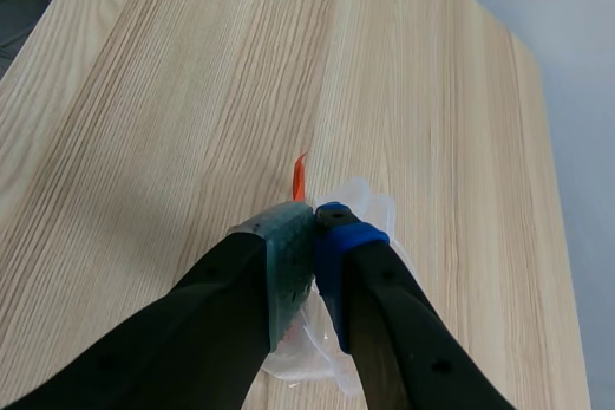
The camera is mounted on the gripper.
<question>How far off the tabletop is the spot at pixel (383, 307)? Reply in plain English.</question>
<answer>Measured up from the tabletop, the spot at pixel (383, 307) is at 224 millimetres.</answer>
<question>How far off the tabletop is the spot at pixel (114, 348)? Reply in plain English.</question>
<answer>Relative to the tabletop, the height of the spot at pixel (114, 348) is 209 millimetres.</answer>
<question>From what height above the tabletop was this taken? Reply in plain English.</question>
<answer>The camera is 285 millimetres above the tabletop.</answer>
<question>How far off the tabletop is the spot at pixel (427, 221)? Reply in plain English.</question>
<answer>The spot at pixel (427, 221) is 0 millimetres above the tabletop.</answer>
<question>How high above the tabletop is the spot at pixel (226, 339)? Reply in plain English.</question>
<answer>Measured up from the tabletop, the spot at pixel (226, 339) is at 200 millimetres.</answer>
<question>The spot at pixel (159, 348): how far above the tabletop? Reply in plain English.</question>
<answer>Relative to the tabletop, the height of the spot at pixel (159, 348) is 212 millimetres.</answer>
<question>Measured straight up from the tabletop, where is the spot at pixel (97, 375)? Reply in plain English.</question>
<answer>Relative to the tabletop, the height of the spot at pixel (97, 375) is 212 millimetres.</answer>
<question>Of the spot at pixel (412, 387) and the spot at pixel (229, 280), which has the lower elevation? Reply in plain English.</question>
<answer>Of the spot at pixel (412, 387) and the spot at pixel (229, 280), the spot at pixel (229, 280) is lower.</answer>
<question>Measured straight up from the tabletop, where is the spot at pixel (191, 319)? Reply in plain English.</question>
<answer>Relative to the tabletop, the height of the spot at pixel (191, 319) is 209 millimetres.</answer>
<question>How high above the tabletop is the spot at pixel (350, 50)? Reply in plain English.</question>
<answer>Measured up from the tabletop, the spot at pixel (350, 50) is at 0 millimetres.</answer>
